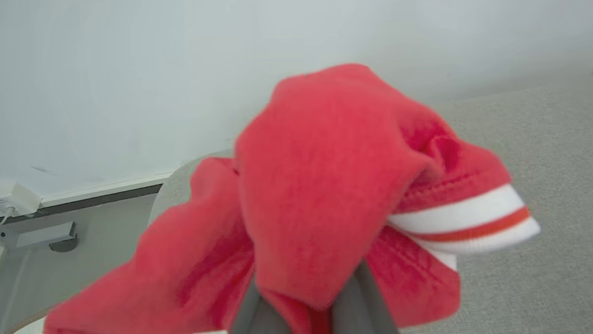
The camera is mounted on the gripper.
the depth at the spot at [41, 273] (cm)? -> 74.8 cm
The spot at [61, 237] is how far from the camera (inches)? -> 28.7 in
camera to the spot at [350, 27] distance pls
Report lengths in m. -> 0.525 m
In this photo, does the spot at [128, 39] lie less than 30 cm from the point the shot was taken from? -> no
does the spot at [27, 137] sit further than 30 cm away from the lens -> yes
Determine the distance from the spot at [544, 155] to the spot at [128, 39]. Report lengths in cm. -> 63.9 cm
